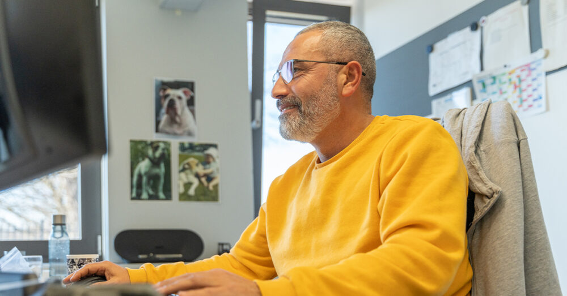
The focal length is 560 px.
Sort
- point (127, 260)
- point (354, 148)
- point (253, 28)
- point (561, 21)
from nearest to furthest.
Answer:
point (354, 148) → point (561, 21) → point (127, 260) → point (253, 28)

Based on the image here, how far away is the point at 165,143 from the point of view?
9.51ft

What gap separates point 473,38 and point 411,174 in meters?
1.80

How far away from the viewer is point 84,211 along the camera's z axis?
2926mm

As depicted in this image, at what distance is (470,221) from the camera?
49.1 inches

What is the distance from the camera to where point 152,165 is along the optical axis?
2867 millimetres

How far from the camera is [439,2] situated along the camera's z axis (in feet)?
9.78

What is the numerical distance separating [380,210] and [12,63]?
81 cm

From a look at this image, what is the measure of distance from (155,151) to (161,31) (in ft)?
2.12

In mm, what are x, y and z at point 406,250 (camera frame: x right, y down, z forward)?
(218, 181, 994)

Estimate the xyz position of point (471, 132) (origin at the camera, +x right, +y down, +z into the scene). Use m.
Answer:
(0.43, -0.04, 1.30)

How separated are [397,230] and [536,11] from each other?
1.72 metres

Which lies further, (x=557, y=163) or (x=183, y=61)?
(x=183, y=61)

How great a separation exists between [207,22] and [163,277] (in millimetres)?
1947

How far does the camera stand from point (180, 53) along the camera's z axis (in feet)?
9.86

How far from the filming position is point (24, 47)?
54cm

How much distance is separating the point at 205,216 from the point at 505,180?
77.3 inches

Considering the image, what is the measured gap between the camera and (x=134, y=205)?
9.21 feet

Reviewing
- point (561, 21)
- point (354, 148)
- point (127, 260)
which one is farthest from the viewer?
point (127, 260)

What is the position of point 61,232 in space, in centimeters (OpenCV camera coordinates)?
(-82, 32, 209)

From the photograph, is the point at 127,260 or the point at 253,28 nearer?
the point at 127,260

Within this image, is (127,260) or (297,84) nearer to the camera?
(297,84)

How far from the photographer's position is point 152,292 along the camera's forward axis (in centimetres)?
44
